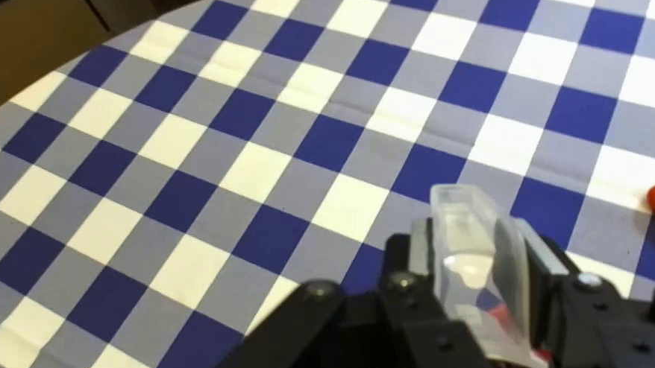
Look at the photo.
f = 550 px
**Between the surface at <484, 69> and the spot located at <468, 255>, what's closest to the camera?**
the spot located at <468, 255>

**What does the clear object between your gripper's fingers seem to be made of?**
It seems to be made of transparent plastic.

**please estimate depth for the surface at <334, 21>
In cm, please.**
approx. 49.2cm

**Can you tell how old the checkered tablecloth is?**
No, I can't tell its age from this picture.

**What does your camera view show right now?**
My black gripper is around a clear object above a table covered with a blue and white checkered cloth, with a bit of something red or orange at the right edge.

